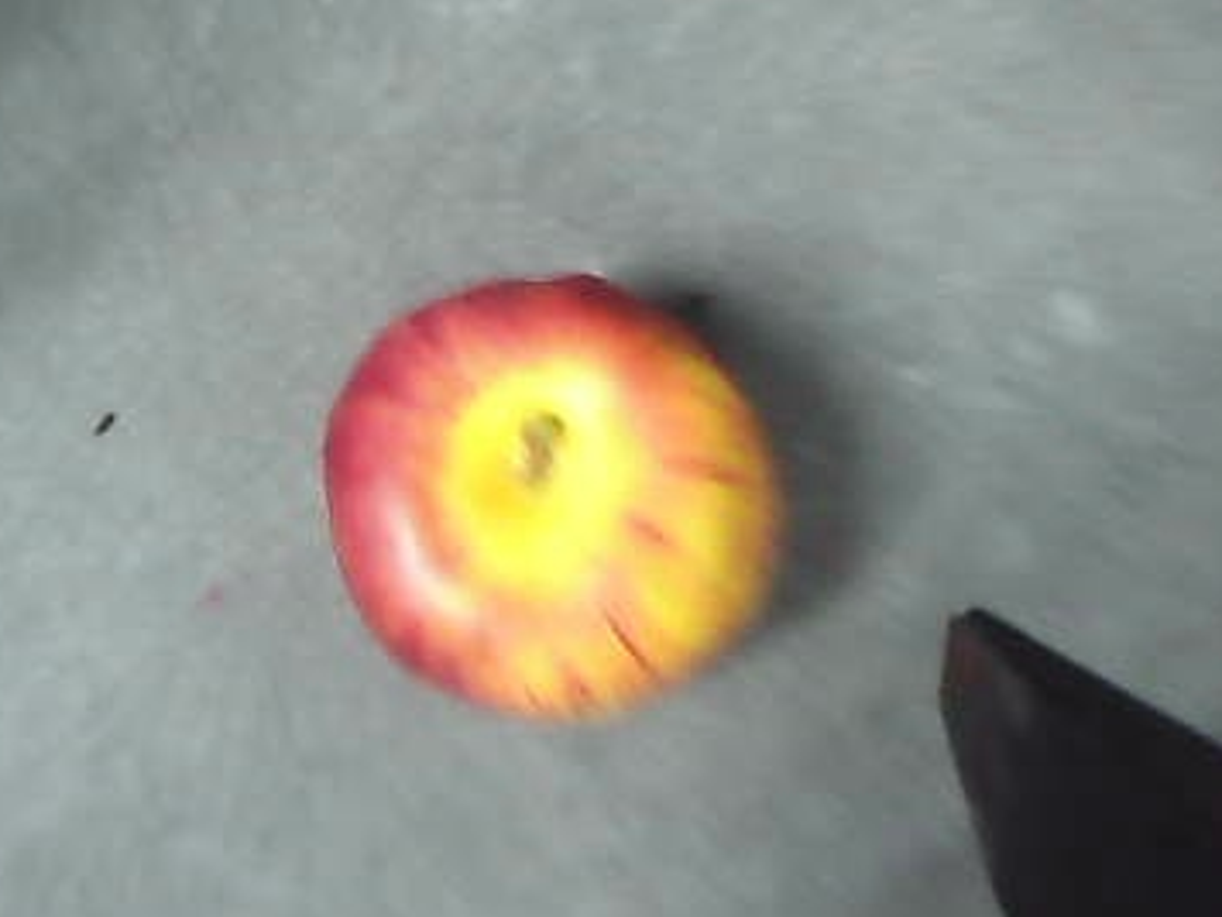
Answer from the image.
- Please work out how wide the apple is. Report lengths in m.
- About 0.071 meters.
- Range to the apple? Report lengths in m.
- About 0.235 meters.
